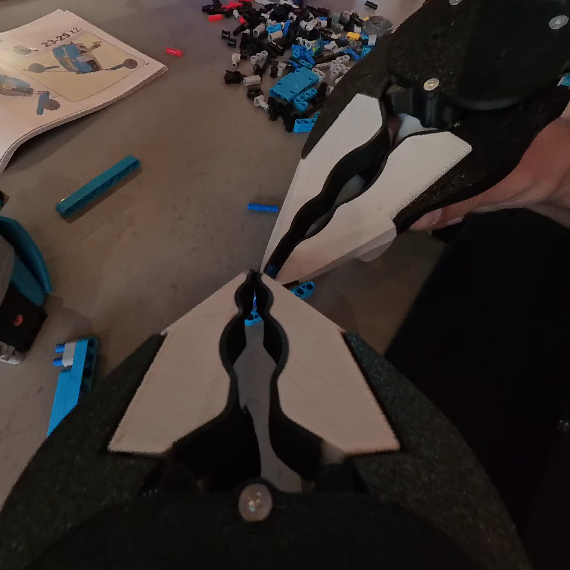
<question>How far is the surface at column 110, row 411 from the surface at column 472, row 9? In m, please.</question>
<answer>0.206</answer>
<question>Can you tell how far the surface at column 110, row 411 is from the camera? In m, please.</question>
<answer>0.066</answer>
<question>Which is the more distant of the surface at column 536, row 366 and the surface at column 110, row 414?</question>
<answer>surface at column 536, row 366</answer>
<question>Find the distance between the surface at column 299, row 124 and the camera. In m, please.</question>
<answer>0.292</answer>
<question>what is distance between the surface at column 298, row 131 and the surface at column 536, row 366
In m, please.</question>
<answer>0.259</answer>
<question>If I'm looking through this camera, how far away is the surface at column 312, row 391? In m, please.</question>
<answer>0.075</answer>
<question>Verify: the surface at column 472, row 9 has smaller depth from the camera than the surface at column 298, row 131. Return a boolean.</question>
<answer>true</answer>
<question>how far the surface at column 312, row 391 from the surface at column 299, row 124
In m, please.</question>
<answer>0.275</answer>
